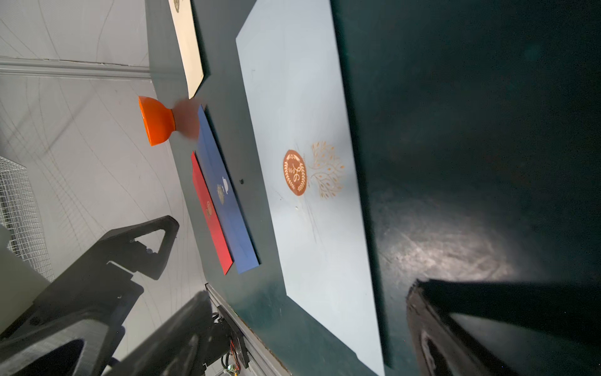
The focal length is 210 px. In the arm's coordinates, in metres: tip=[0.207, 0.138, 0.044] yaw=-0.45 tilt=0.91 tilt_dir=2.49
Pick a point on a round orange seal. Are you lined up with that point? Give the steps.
Round orange seal: at (295, 171)
Going straight down, the gripper lands at: (361, 267)
Offset right in the picture ≈ -0.060 m
Offset up in the picture ≈ 0.040 m
Picture right, in the arm's axes = (cos(yaw), sin(yaw)) = (cos(-0.45), sin(-0.45)) = (0.900, -0.435)
Picture up, in the arm's axes = (-sin(yaw), cos(yaw)) = (0.435, 0.900)
Move = offset right · picture right + offset up · picture up = -0.060 · (0.900, -0.435) + 0.040 · (0.435, 0.900) = (-0.037, 0.062) m
Goal = tip + move = (0.207, 0.138) + (-0.037, 0.062) = (0.170, 0.200) m
Length of the move = √((-0.037)² + 0.062²) = 0.072 m
Lined up (within 0.02 m)? 0.072 ≥ 0.02, so no
